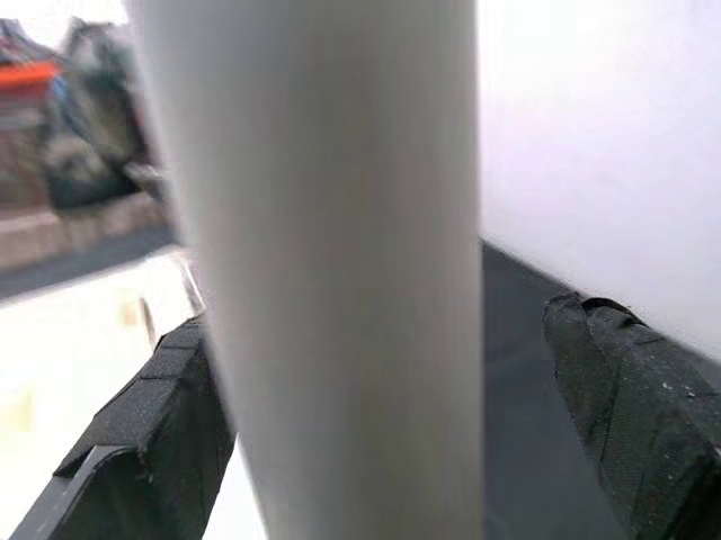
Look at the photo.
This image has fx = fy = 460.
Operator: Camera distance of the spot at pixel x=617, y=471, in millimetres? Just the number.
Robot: 73
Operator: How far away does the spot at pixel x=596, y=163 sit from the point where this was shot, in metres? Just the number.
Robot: 0.37
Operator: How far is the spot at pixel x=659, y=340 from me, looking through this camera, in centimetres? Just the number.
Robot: 8
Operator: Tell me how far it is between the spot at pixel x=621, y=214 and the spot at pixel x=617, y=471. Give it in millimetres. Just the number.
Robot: 334
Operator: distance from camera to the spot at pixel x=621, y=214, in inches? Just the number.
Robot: 14
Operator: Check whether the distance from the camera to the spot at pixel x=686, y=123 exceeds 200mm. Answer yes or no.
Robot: Yes
